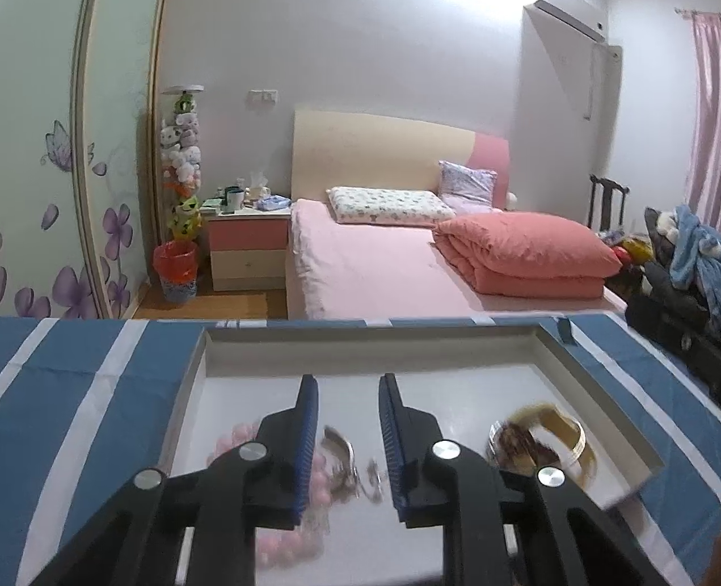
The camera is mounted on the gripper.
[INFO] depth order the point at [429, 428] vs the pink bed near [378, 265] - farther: The pink bed near [378, 265]
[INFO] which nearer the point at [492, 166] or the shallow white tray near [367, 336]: The shallow white tray near [367, 336]
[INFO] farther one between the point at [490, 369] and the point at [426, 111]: The point at [426, 111]
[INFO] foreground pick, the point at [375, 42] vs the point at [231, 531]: The point at [231, 531]
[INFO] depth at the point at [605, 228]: 2.10 m
